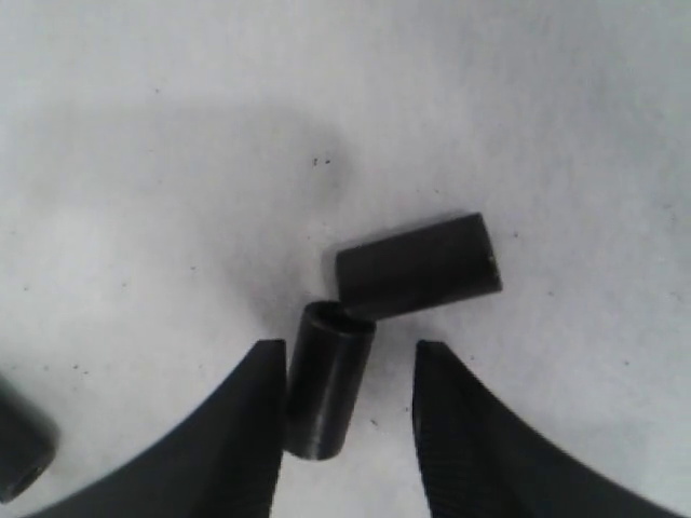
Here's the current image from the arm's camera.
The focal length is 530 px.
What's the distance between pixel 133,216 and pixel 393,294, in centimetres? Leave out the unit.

8

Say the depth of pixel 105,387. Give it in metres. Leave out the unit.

0.16

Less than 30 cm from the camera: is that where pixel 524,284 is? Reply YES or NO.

YES.

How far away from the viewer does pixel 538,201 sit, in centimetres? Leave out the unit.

12

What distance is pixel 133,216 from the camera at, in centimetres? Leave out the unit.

15

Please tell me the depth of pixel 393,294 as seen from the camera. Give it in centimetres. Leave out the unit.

12

